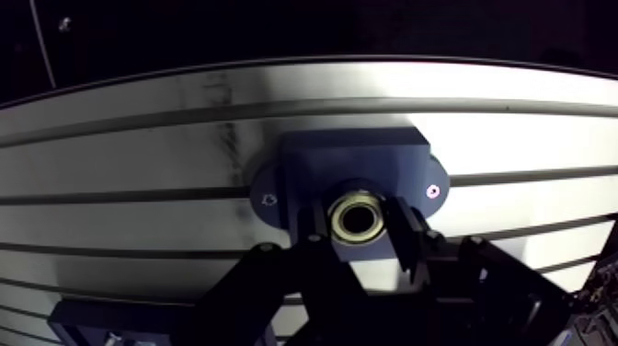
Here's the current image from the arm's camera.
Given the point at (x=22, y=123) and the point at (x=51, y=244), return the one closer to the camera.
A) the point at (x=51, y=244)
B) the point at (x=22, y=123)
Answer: B) the point at (x=22, y=123)
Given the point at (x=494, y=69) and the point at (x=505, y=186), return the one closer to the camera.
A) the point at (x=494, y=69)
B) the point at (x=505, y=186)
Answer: A) the point at (x=494, y=69)
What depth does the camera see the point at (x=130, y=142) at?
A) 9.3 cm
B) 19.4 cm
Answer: B) 19.4 cm
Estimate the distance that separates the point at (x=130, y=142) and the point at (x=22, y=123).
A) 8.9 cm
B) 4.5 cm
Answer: A) 8.9 cm
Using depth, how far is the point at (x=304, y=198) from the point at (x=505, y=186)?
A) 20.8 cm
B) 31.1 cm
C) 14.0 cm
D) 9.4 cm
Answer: C) 14.0 cm
